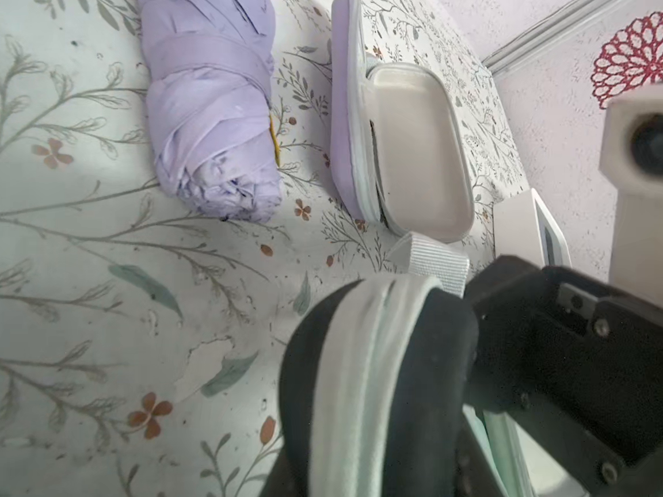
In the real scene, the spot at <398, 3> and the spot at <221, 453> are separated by 52.5 cm, point to point.
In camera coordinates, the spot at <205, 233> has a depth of 19.1 cm.
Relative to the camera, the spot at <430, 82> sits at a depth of 36.8 cm.
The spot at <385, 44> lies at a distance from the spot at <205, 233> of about 33.5 cm.
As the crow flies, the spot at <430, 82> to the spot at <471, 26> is 49.5 cm.
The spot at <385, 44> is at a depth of 42.1 cm.
